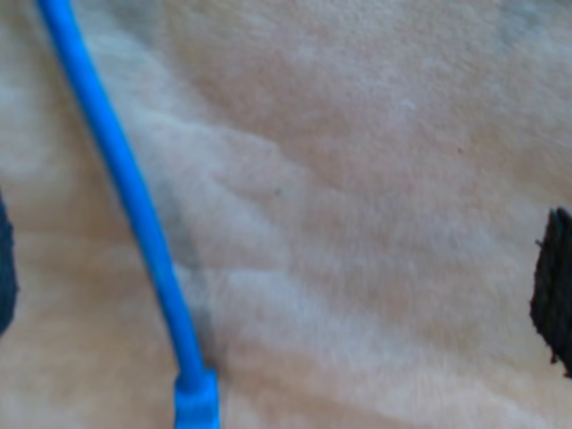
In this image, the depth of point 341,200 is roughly 19.9 centimeters.
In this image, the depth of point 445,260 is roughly 20.1 centimeters.
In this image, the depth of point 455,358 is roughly 21.0 centimeters.
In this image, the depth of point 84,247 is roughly 18.8 centimeters.
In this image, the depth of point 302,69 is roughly 18.8 centimeters.
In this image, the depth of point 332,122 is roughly 19.3 centimeters.
